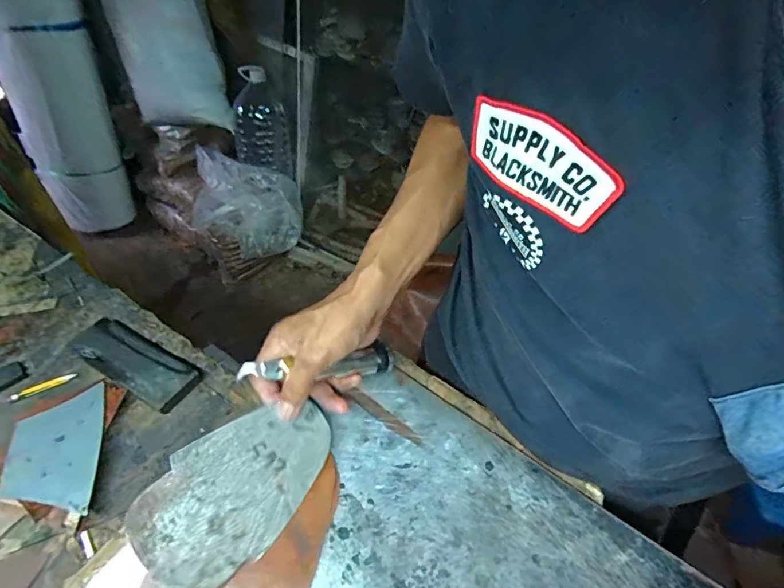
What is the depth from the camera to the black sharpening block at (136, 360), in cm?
48.4
